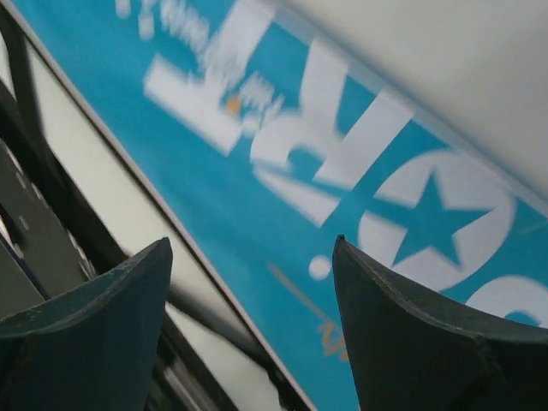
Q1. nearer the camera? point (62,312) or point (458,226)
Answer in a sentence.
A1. Looking at point (62,312) and point (458,226), what sits nearer the lens is point (62,312).

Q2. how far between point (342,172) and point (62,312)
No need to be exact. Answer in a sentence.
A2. The actual distance between point (342,172) and point (62,312) is close to 0.22 m.

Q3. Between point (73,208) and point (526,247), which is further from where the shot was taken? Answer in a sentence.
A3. From the camera's viewpoint, the farther of point (526,247) and point (73,208) is point (73,208).

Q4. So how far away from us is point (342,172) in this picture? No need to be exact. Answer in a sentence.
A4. The estimated depth of point (342,172) from the camera is 0.27 m.

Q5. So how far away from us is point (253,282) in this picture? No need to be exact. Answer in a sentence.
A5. The camera's distance to point (253,282) comes out to 0.29 m.

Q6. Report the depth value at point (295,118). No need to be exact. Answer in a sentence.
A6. The camera's distance to point (295,118) comes out to 0.27 m.

